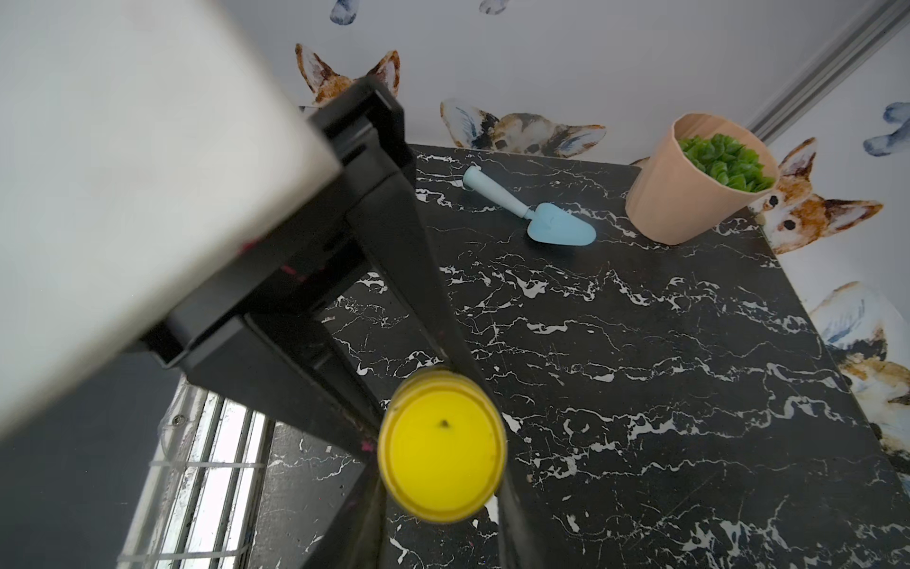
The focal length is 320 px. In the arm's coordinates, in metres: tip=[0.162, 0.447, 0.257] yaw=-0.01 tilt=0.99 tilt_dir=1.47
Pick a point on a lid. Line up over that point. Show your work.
Lid: at (443, 444)
Going straight down, the gripper lands at: (444, 470)
Error right in the image ≈ -0.003 m
Error up in the image ≈ 0.005 m
Image right, in the arm's axes = (cos(yaw), sin(yaw)) = (cos(-0.01), sin(-0.01)) = (1.000, -0.010)
Image up, in the arm's axes = (-sin(yaw), cos(yaw)) = (0.010, 1.000)
Move = error right · image right + error up · image up = -0.003 · (1.000, -0.010) + 0.005 · (0.010, 1.000) = (-0.003, 0.005) m
Goal = tip + move = (0.162, 0.447) + (-0.003, 0.005) = (0.159, 0.452) m
Distance to move = √((-0.003)² + 0.005²) = 0.006 m
Lined up already (within 0.02 m)? 0.006 < 0.02, so yes
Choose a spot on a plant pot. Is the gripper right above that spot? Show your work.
Plant pot: at (699, 197)
Going straight down, the gripper lands at: (444, 470)
Error right in the image ≈ 0.324 m
Error up in the image ≈ 0.275 m
Image right, in the arm's axes = (cos(yaw), sin(yaw)) = (cos(-0.01), sin(-0.01)) = (1.000, -0.010)
Image up, in the arm's axes = (-sin(yaw), cos(yaw)) = (0.010, 1.000)
Move = error right · image right + error up · image up = 0.324 · (1.000, -0.010) + 0.275 · (0.010, 1.000) = (0.327, 0.272) m
Goal = tip + move = (0.162, 0.447) + (0.327, 0.272) = (0.489, 0.719) m
Distance to move = √(0.327² + 0.272²) = 0.425 m
Lined up (within 0.02 m)? 0.425 ≥ 0.02, so no
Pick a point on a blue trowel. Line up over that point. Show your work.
Blue trowel: at (541, 217)
Going straight down, the gripper lands at: (444, 470)
Error right in the image ≈ 0.168 m
Error up in the image ≈ 0.301 m
Image right, in the arm's axes = (cos(yaw), sin(yaw)) = (cos(-0.01), sin(-0.01)) = (1.000, -0.010)
Image up, in the arm's axes = (-sin(yaw), cos(yaw)) = (0.010, 1.000)
Move = error right · image right + error up · image up = 0.168 · (1.000, -0.010) + 0.301 · (0.010, 1.000) = (0.171, 0.299) m
Goal = tip + move = (0.162, 0.447) + (0.171, 0.299) = (0.333, 0.746) m
Distance to move = √(0.171² + 0.299²) = 0.344 m
Lined up already (within 0.02 m)? 0.344 ≥ 0.02, so no
